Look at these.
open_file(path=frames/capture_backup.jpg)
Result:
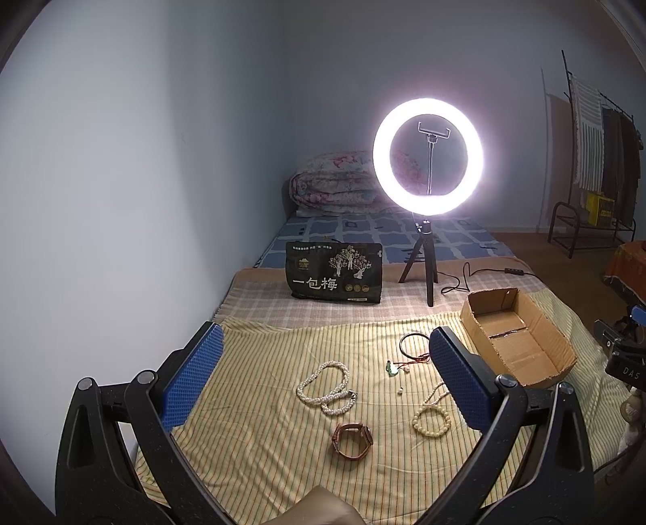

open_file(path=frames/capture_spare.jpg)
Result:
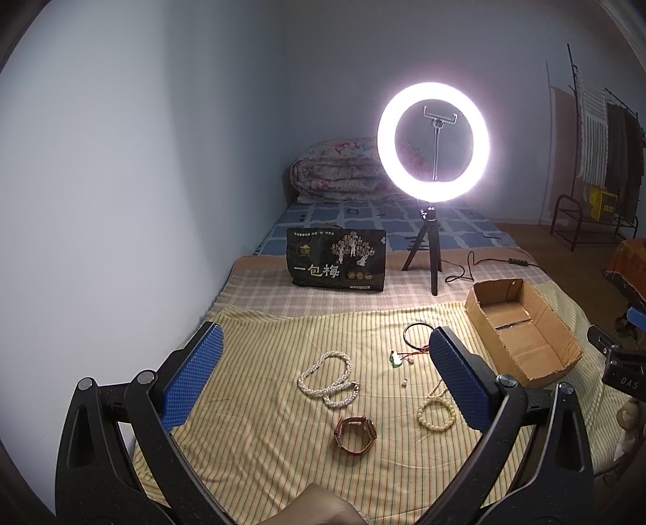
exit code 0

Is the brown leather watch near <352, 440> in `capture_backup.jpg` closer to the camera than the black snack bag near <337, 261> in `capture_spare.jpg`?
yes

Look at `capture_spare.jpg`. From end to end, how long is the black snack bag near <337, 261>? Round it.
24 centimetres

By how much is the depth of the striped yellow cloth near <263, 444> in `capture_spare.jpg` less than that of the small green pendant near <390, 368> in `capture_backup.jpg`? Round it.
13 centimetres

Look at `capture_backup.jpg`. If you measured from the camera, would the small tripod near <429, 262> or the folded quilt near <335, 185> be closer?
the small tripod

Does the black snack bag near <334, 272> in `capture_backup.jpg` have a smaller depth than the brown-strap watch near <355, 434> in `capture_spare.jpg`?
no

